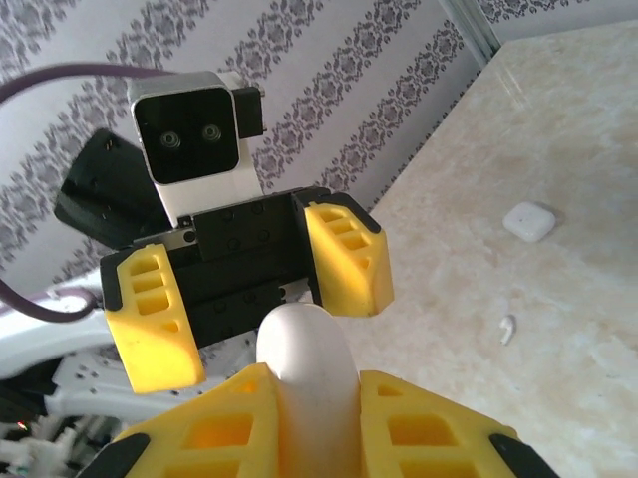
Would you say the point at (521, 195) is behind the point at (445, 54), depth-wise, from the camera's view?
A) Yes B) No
B)
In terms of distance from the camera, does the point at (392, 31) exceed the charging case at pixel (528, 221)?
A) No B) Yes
B)
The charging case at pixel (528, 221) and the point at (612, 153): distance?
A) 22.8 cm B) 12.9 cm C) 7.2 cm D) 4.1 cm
B)
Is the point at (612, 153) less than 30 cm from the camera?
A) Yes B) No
B)
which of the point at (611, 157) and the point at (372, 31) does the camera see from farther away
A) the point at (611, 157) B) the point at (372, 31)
B)
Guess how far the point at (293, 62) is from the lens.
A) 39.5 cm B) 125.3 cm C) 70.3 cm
C)
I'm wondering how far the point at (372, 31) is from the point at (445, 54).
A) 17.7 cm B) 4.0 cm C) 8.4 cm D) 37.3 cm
A)
